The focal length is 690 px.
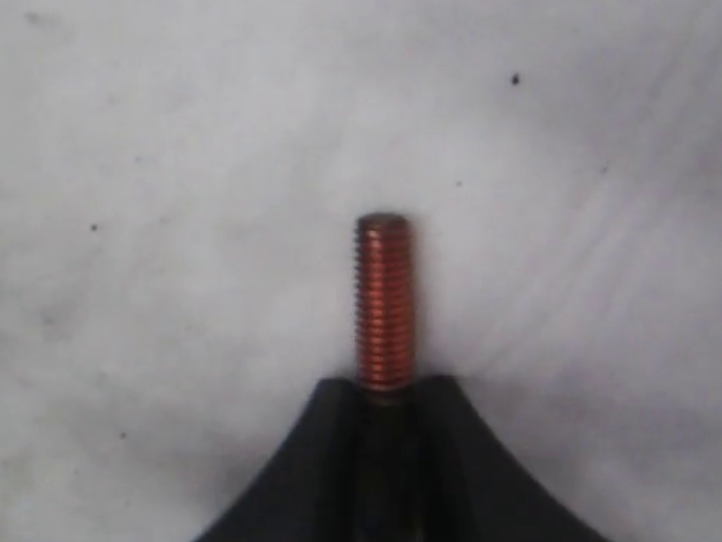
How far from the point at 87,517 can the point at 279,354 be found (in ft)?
0.16

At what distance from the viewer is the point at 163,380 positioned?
4.90 inches

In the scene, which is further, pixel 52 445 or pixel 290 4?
pixel 52 445

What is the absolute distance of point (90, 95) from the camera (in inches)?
4.37

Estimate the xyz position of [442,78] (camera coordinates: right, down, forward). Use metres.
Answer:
(0.013, -0.030, 0.105)

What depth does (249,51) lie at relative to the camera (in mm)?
107

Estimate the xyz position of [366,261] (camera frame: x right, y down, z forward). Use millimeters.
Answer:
(1, -2, 107)

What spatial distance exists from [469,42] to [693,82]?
0.112 feet

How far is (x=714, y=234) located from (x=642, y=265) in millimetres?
12

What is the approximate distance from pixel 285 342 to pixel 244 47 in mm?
49

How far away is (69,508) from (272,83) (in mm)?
88

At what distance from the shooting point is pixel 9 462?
0.13 metres

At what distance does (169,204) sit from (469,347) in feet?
0.18

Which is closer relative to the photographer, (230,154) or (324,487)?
(324,487)

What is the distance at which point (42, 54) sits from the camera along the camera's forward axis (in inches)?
4.33

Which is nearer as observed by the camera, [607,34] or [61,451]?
[607,34]

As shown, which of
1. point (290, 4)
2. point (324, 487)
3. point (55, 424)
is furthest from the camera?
point (55, 424)

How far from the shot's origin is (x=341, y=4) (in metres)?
0.10

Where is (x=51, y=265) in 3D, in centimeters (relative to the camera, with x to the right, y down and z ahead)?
(-5.3, -0.1, 12.0)

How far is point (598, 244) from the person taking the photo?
0.361 feet

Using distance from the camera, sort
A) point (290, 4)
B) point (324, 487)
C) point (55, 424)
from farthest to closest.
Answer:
point (55, 424), point (290, 4), point (324, 487)

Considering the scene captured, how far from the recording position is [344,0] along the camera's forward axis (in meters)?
0.10

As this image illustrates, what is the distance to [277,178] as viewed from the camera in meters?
0.11
